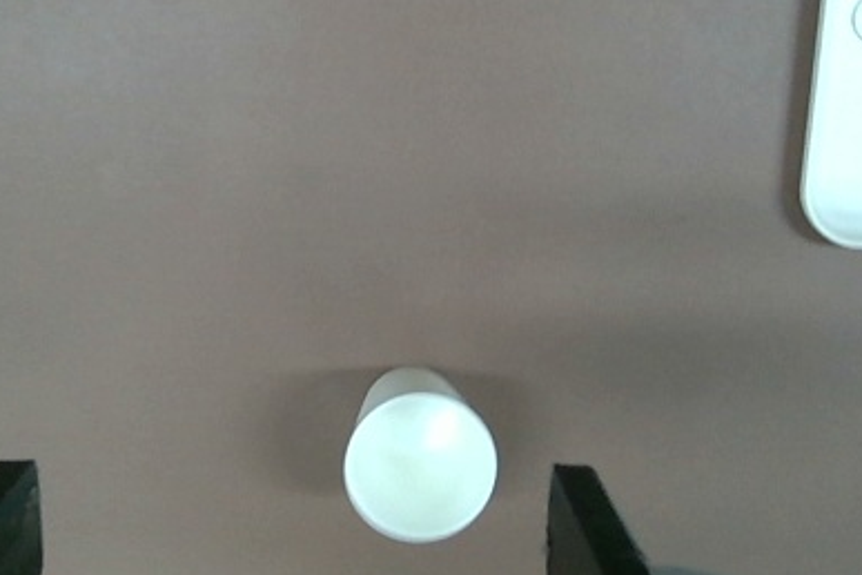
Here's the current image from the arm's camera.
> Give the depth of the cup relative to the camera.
433 millimetres
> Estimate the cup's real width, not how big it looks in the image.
75 millimetres
